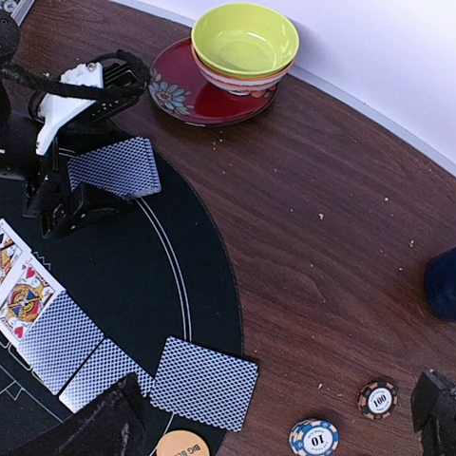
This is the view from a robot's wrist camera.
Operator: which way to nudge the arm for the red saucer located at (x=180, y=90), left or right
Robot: left
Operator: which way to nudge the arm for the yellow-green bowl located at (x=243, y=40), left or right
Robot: left
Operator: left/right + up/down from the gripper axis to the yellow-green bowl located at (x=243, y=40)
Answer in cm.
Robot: left by 4.1 centimeters and up by 15.1 centimeters
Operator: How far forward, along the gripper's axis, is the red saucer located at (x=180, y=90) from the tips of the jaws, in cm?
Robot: 32.0 centimeters
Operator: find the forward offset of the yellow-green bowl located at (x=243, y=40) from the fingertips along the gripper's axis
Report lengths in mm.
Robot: 330 millimeters
